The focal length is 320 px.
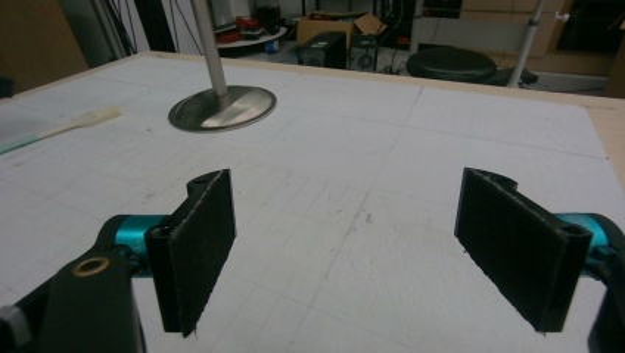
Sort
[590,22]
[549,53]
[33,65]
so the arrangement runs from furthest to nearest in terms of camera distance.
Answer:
[549,53] > [590,22] > [33,65]

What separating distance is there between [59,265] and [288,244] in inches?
6.65

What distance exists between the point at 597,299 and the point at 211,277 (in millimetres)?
230

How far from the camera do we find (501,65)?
1.940 meters

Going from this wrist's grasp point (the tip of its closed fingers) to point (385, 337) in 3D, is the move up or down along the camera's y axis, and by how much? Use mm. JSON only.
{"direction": "down", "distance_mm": 85}

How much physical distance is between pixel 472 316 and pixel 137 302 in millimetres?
208

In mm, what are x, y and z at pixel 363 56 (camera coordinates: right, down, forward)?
(291, -684, 1831)

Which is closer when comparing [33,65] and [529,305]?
[529,305]

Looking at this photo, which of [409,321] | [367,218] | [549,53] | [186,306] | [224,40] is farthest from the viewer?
[224,40]

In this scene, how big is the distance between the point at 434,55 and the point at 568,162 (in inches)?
42.00

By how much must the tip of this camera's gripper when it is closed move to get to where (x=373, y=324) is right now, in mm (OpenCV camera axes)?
(27, 80, 74)

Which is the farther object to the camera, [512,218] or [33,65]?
[33,65]

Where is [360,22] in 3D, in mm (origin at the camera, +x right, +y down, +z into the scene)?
(387, -1243, 2584)

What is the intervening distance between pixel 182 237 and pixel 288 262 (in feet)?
0.540

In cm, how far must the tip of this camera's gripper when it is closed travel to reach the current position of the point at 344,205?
16.0

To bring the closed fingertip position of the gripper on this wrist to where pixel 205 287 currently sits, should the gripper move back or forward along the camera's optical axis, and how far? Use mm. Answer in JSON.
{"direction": "back", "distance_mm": 33}

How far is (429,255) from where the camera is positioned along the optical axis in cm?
22.4

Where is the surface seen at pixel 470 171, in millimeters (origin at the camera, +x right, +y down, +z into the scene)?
(48, -1, 96)

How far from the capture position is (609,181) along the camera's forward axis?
27.6 cm

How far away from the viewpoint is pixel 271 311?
19.6cm

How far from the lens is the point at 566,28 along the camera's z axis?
1.979 metres

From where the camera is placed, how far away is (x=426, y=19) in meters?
1.824

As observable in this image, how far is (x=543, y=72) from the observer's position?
2152mm

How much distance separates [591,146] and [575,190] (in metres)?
0.089

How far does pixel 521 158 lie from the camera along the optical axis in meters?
0.310

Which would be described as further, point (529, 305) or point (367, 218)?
point (367, 218)

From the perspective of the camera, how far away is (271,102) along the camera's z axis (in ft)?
1.446
